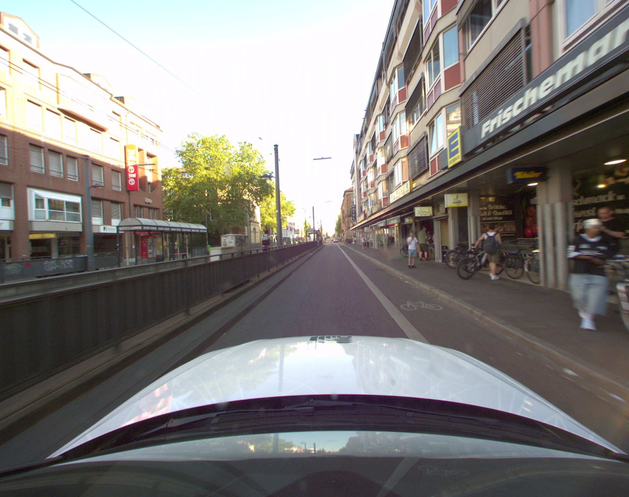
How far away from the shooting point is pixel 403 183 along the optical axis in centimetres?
1371

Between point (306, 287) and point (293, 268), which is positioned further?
point (293, 268)

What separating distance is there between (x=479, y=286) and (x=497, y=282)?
0.74 meters

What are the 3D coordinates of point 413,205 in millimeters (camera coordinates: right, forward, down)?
(6045, 15123, -2531)

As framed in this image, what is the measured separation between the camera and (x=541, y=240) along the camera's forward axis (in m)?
6.11

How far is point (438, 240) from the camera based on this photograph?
12.6m

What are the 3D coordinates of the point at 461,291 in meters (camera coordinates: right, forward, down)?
(3.70, 6.27, 1.06)

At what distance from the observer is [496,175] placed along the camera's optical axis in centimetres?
737

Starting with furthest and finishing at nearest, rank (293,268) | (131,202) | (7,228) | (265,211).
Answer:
(265,211), (131,202), (7,228), (293,268)

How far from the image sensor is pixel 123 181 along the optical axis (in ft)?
94.3

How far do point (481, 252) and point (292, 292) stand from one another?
6.07 metres

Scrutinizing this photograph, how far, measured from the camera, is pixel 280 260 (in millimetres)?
12459

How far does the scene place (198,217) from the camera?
1531 inches

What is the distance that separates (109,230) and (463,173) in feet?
104

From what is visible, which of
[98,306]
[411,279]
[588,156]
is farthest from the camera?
[411,279]

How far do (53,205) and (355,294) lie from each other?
31.1m

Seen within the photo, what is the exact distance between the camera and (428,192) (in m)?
10.9

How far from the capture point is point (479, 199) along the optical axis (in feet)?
35.0

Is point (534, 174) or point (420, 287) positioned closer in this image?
point (534, 174)

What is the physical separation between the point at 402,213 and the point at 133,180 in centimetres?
2899

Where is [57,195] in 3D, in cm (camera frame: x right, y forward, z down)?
(-2093, 2206, -431)

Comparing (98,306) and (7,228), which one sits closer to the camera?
(98,306)

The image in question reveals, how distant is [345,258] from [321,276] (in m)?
8.46
